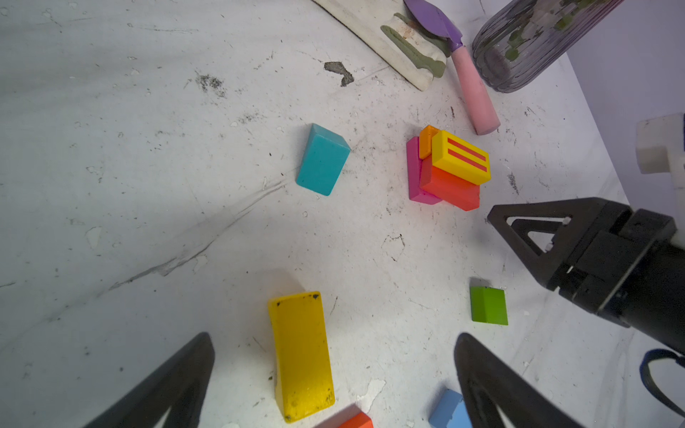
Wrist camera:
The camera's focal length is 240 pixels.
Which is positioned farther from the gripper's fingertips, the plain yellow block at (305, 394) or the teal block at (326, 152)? the teal block
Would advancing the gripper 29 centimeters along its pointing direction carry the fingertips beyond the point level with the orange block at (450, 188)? yes
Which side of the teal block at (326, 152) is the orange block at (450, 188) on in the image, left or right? right
